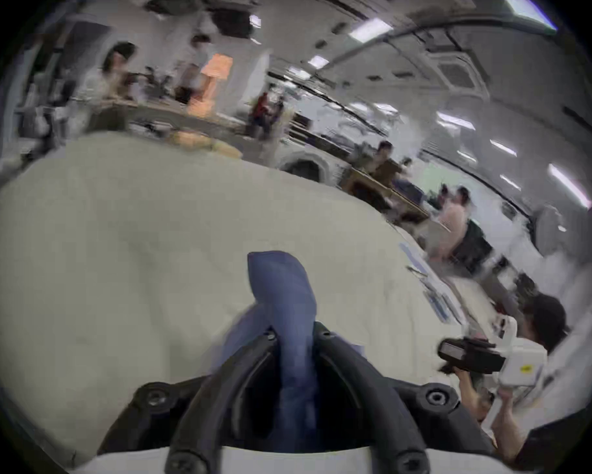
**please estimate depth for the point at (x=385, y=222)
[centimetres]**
Close to 115.6 centimetres.

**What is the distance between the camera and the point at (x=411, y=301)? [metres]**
0.497 metres, roughly.

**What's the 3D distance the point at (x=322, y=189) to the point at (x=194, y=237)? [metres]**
Around 0.890 metres.

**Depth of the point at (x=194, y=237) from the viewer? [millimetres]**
About 327 millimetres from the camera.

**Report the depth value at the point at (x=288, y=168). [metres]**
It's 1.385 metres away.

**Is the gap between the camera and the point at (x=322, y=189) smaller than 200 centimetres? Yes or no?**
Yes.

